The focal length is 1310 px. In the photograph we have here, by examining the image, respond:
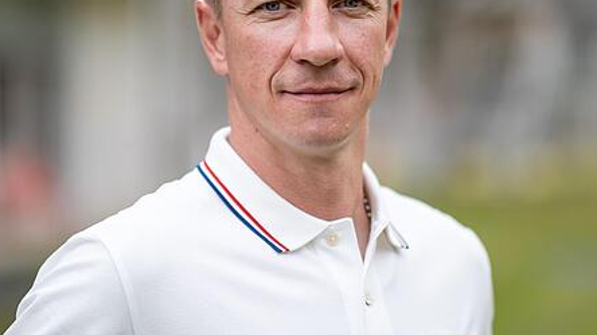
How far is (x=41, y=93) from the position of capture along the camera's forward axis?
2180 centimetres

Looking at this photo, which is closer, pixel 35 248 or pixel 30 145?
pixel 35 248

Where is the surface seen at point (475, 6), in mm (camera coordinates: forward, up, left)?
(39891, 4909, -5380)

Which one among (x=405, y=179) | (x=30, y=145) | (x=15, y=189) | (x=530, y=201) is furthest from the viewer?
(x=405, y=179)

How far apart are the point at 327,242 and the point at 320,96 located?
0.88 feet

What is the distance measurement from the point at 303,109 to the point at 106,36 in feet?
71.3

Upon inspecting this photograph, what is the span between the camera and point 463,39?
4116cm

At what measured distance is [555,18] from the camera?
38.7 m

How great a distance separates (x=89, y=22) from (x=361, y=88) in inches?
845

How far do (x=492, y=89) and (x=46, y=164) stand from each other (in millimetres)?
21913

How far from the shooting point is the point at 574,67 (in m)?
39.5

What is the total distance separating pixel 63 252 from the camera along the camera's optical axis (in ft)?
7.02

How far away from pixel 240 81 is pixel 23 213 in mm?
15440

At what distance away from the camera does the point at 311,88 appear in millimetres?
2226

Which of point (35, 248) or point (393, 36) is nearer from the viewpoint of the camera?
point (393, 36)

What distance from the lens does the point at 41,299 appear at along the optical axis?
2.09 meters

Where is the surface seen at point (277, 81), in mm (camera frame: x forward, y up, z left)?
(2234, 146, 35)

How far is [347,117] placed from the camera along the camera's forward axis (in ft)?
7.44

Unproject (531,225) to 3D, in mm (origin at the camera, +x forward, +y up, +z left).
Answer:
(19954, -877, -3541)

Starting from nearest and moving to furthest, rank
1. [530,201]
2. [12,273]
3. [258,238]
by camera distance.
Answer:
[258,238] < [12,273] < [530,201]

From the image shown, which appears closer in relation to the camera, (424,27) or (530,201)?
(530,201)

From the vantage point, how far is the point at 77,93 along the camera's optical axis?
23.0 meters

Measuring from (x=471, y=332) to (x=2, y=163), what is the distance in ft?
56.3
